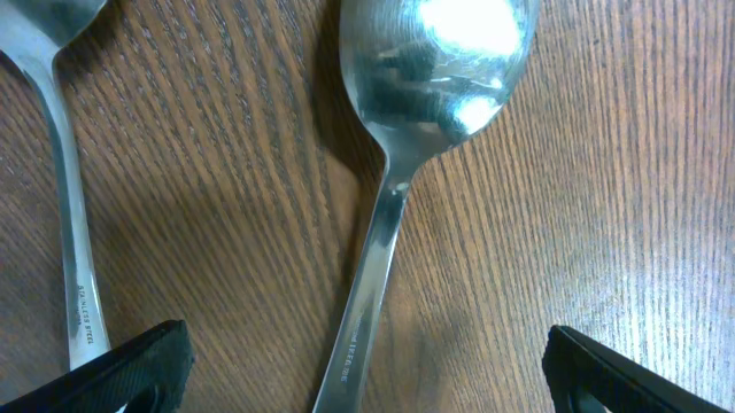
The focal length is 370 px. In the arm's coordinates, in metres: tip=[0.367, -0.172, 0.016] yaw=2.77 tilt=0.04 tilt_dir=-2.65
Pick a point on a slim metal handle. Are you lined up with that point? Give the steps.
Slim metal handle: at (340, 391)
Going straight down, the gripper lands at: (362, 290)
Gap right in the image ≈ -0.008 m
Gap up in the image ≈ -0.044 m
Image right, in the arm's axes = (cos(yaw), sin(yaw)) = (cos(2.77), sin(2.77)) = (-0.932, 0.363)
Image up, in the arm's axes = (-sin(yaw), cos(yaw)) = (-0.363, -0.932)
Move = gap right × image right + gap up × image up = -0.008 × (-0.932, 0.363) + (-0.044) × (-0.363, -0.932) = (0.023, 0.038) m
New position = tip + move = (0.367, -0.172) + (0.023, 0.038) = (0.390, -0.134) m
Length of the move = √(0.023² + 0.038²) = 0.044 m
Lined up (within 0.02 m)? 0.044 ≥ 0.02, so no
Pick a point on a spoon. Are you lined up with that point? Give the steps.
Spoon: at (434, 52)
Going straight down, the gripper lands at: (362, 290)
Gap right in the image ≈ 0.014 m
Gap up in the image ≈ 0.068 m
Image right, in the arm's axes = (cos(yaw), sin(yaw)) = (cos(2.77), sin(2.77)) = (-0.932, 0.363)
Image up, in the arm's axes = (-sin(yaw), cos(yaw)) = (-0.363, -0.932)
Move = gap right × image right + gap up × image up = 0.014 × (-0.932, 0.363) + 0.068 × (-0.363, -0.932) = (-0.038, -0.058) m
New position = tip + move = (0.367, -0.172) + (-0.038, -0.058) = (0.329, -0.230) m
Length of the move = √((-0.038)² + (-0.058)²) = 0.069 m
Lined up (within 0.02 m)? 0.069 ≥ 0.02, so no
